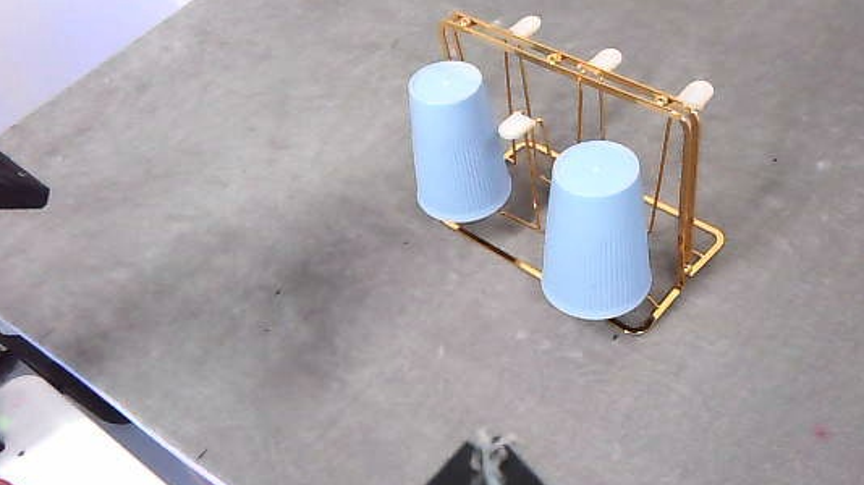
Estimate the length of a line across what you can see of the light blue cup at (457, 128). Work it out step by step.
Physical size ≈ 11.6 cm
Opposite edges: (451, 62), (467, 220)
Apparent size = √((467 - 451)² + (220 - 62)²) = 159 px
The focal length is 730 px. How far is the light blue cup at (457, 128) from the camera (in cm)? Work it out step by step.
Depth = focal length × physical size / apparent size = 730 × 11.6 / 159 = 53.3 cm
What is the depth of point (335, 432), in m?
0.549
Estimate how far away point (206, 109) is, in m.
0.814
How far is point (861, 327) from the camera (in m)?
0.538
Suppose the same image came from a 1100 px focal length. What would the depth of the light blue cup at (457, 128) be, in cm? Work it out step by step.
Depth = focal length × physical size / apparent size = 1100 × 11.6 / 159 = 80.3 cm
